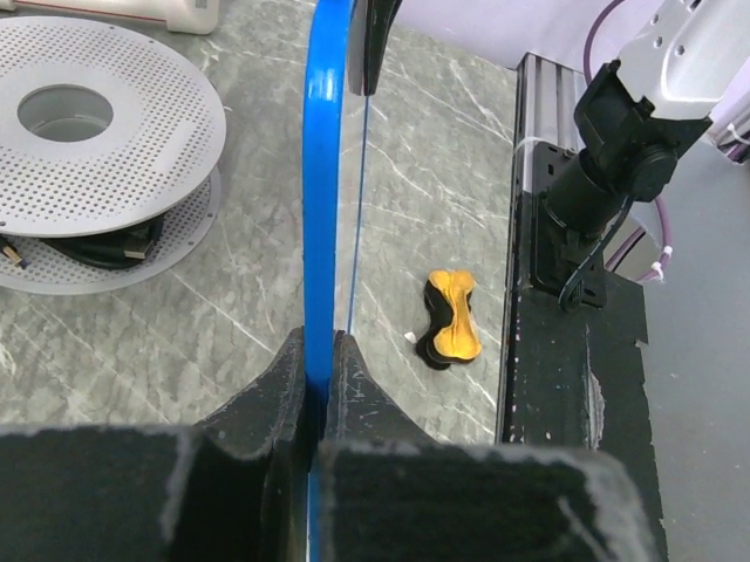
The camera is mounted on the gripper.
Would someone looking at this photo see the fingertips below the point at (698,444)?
No
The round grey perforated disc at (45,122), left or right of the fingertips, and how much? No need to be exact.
Left by 208 millimeters
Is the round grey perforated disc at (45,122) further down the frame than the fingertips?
No
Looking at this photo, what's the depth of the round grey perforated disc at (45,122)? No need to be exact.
Around 350 millimeters
